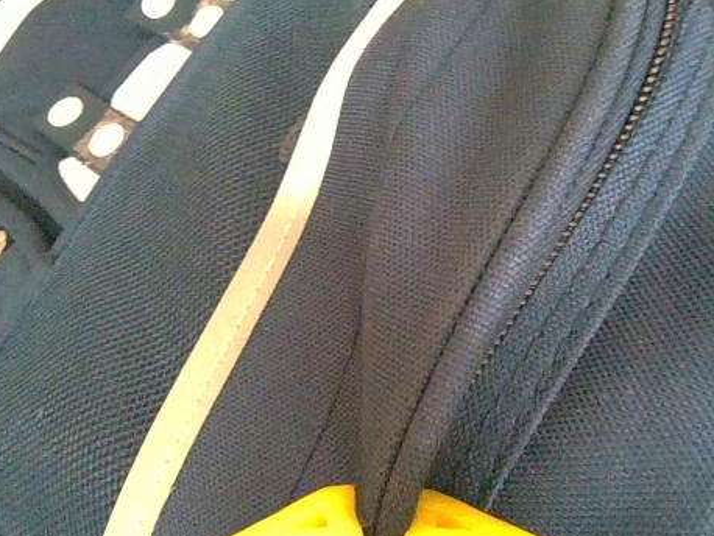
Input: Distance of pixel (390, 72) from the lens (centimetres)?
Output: 12.3
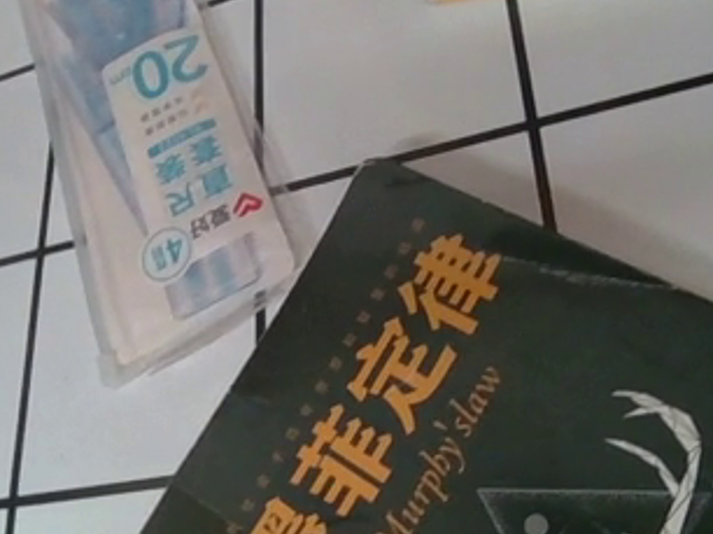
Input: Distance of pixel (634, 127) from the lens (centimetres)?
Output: 28.9
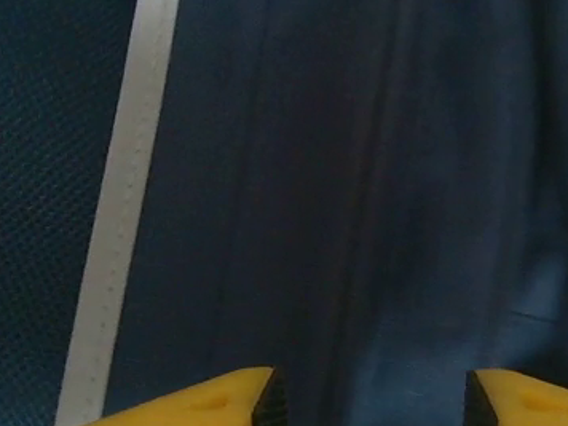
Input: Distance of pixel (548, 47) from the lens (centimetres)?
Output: 14.9
